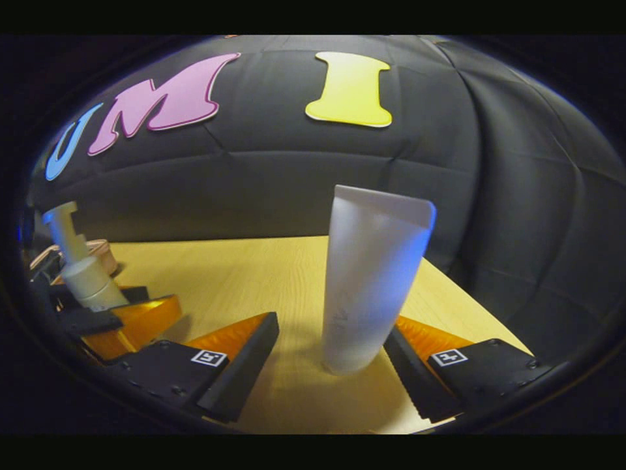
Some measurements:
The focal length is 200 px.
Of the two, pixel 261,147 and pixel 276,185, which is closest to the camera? pixel 261,147
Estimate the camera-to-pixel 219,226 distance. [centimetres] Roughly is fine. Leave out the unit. 39
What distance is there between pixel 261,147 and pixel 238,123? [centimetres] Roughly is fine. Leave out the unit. 7
